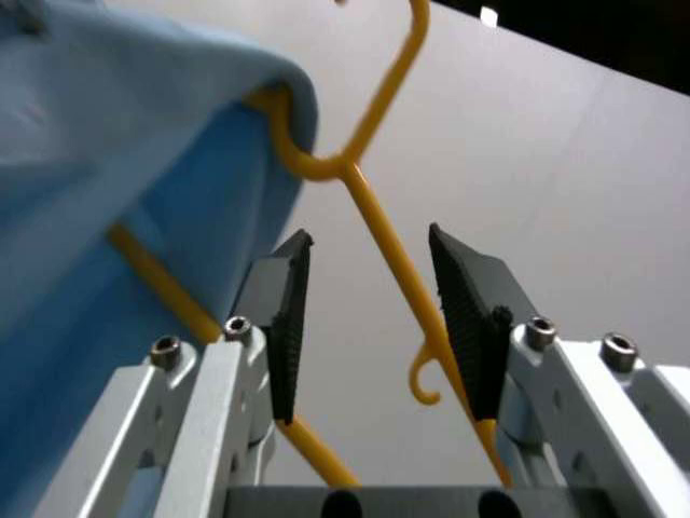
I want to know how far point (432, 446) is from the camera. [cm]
Approximately 69.2 cm
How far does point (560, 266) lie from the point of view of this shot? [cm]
Approximately 83.0 cm
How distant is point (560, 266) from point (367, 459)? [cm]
Approximately 56.9 cm
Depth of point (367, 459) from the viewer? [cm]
Approximately 68.8 cm
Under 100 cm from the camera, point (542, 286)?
Yes
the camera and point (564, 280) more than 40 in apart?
No
